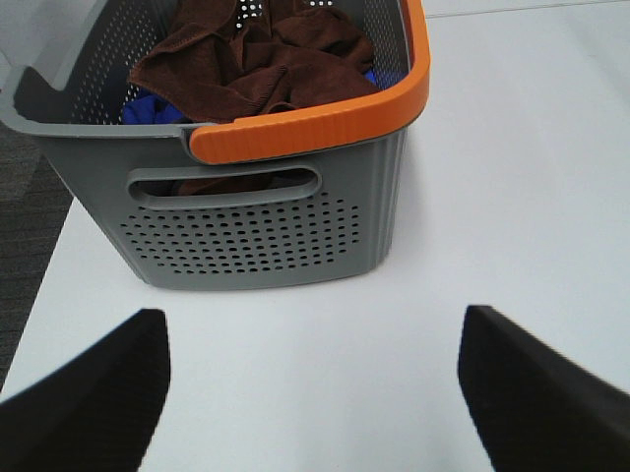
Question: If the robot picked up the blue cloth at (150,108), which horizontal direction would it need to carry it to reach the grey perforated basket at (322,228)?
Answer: right

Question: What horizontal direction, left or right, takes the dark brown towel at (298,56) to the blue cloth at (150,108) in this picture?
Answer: left

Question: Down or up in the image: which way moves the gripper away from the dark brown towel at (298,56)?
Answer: down

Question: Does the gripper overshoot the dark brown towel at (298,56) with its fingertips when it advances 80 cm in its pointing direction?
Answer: yes

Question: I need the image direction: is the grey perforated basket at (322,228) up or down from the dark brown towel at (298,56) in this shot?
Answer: down

